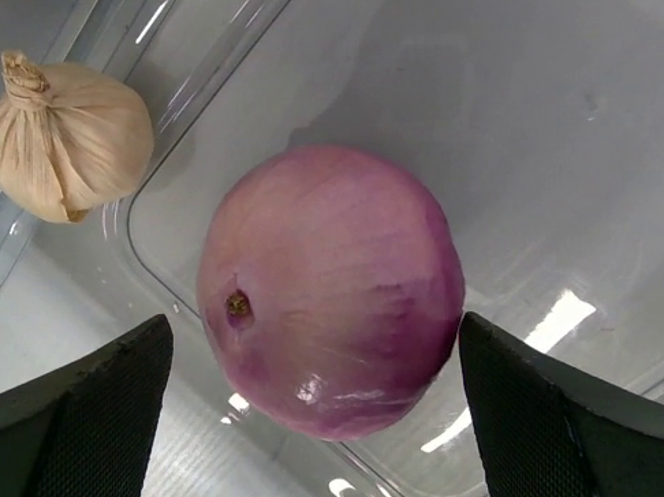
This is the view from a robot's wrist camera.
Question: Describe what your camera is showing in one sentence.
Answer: A purple-red onion sits in a clear plastic container near my two black gripper fingers, with a whitish garlic bulb at the upper left.

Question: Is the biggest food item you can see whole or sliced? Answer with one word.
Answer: Whole

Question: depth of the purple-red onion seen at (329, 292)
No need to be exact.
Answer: ~116mm

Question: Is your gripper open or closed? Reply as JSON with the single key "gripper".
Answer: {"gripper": "open"}

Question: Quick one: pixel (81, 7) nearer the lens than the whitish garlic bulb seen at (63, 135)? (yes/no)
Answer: No

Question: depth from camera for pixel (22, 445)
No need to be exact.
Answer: ~74mm

